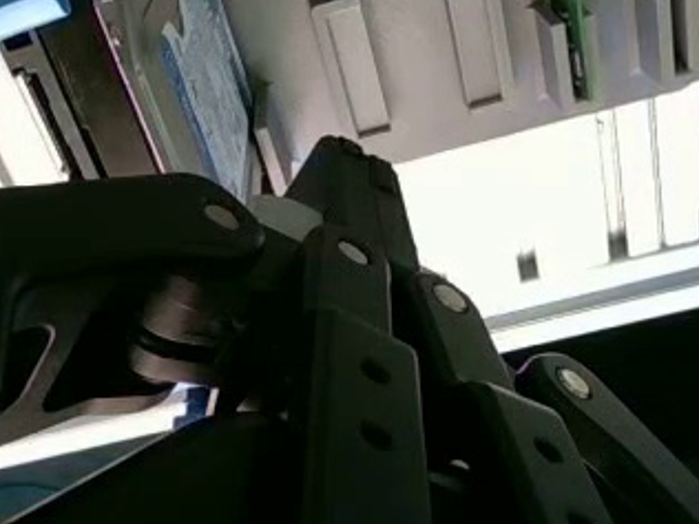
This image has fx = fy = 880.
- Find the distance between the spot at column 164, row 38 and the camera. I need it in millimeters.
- 203 millimetres
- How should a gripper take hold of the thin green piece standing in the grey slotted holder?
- Grip it gently by its exposed faces and pull it straight out along the slot.
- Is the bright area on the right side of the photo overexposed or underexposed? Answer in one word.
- Overexposed
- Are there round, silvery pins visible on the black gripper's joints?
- Yes, several of them.
